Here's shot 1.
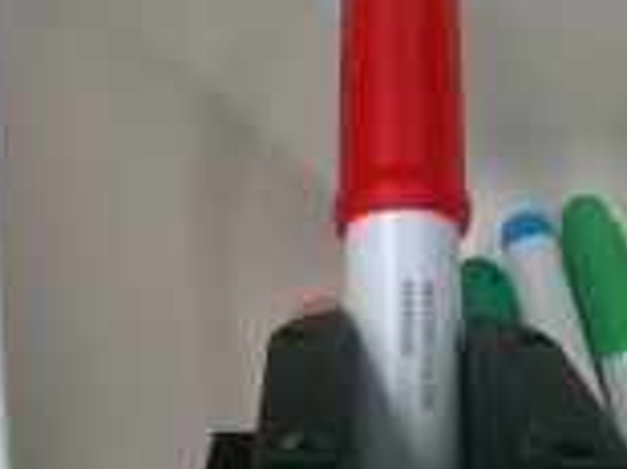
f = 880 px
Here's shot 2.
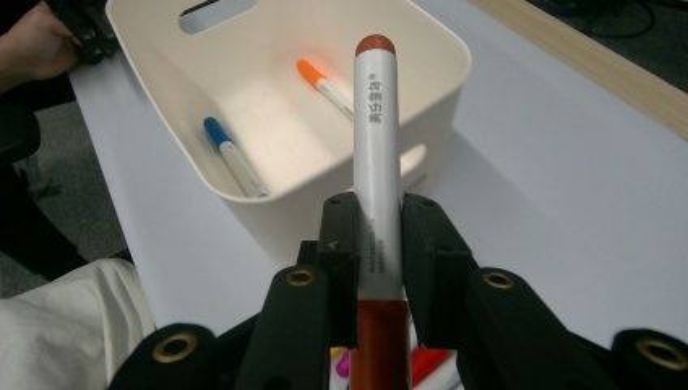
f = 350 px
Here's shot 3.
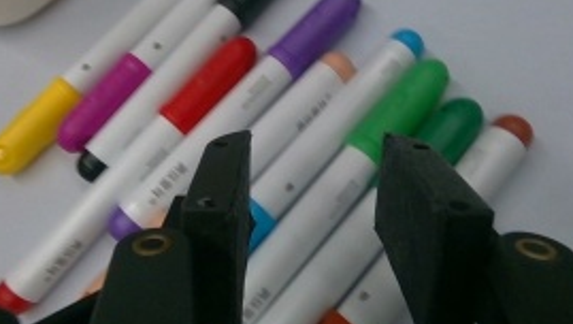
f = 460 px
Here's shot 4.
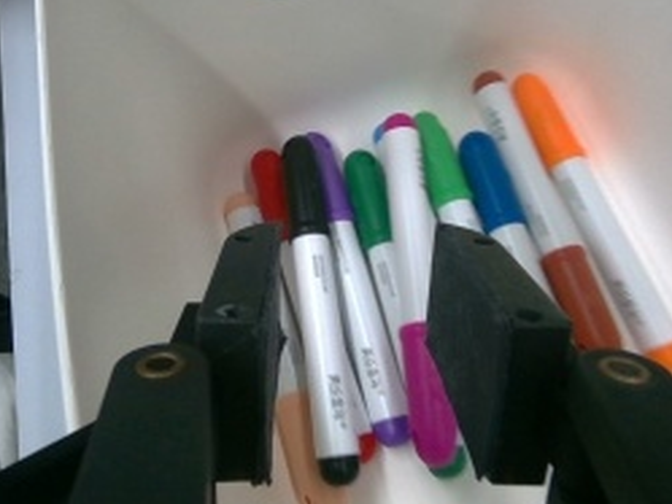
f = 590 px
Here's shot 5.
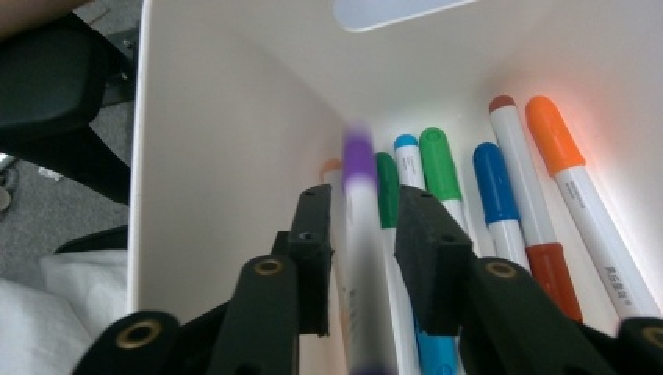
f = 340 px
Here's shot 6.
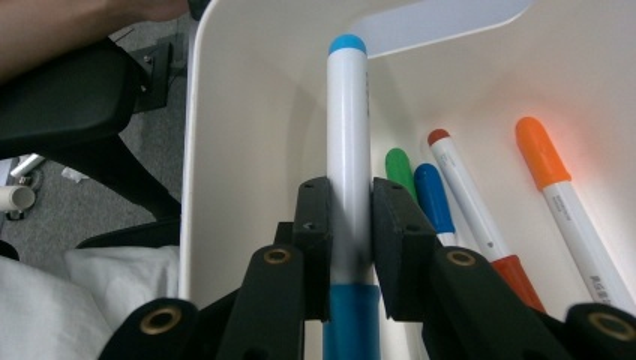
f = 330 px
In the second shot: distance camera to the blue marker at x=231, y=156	34.7 centimetres
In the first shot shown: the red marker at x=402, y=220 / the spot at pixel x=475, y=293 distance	13.5 centimetres
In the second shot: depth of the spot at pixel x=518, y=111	37.8 centimetres
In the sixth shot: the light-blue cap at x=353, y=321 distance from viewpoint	8.9 centimetres
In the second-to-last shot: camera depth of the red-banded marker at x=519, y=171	18.4 centimetres
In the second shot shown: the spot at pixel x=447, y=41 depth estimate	23.2 centimetres
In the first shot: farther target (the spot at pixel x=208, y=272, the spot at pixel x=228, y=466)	the spot at pixel x=208, y=272
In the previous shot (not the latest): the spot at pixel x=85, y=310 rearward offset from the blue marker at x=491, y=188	12.3 centimetres
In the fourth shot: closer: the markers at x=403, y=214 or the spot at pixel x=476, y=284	the spot at pixel x=476, y=284
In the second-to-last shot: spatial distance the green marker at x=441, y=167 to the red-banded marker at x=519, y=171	4.1 centimetres
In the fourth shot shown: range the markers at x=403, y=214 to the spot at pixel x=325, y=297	4.8 centimetres
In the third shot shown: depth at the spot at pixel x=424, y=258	7.8 centimetres
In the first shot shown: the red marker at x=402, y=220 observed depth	10.1 centimetres
